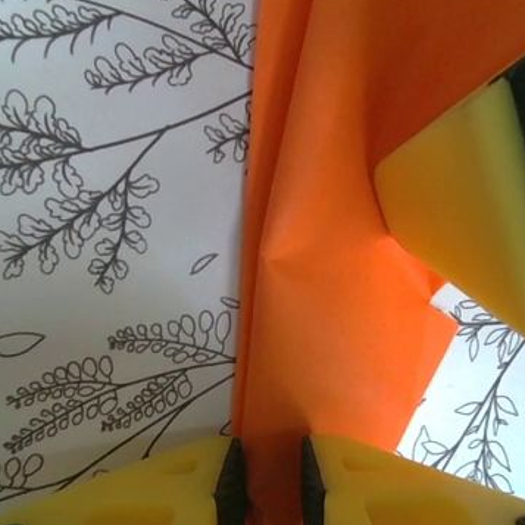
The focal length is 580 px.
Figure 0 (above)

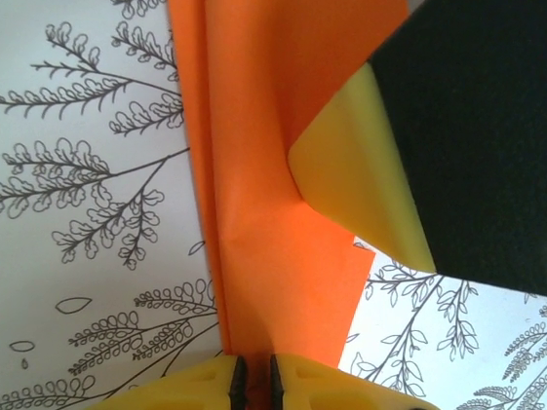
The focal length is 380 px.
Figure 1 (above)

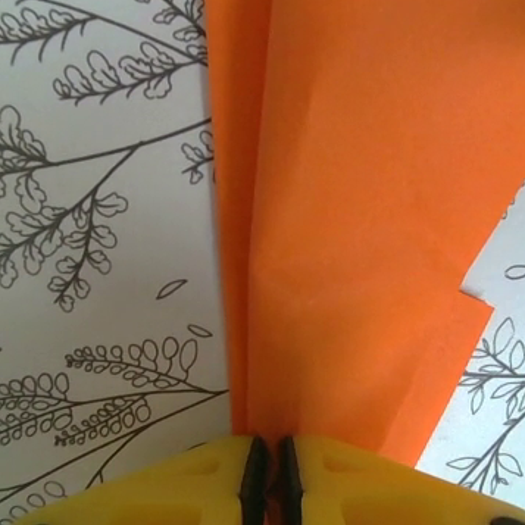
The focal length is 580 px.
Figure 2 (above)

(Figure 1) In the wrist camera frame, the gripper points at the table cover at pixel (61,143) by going up.
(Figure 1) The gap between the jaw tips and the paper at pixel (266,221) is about 3.7 cm.
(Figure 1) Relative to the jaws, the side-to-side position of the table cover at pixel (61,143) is 4.1 cm to the left.
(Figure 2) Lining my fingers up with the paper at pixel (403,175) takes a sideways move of 1.9 cm to the right.
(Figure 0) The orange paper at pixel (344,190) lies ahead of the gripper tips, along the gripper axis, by 2.1 cm.
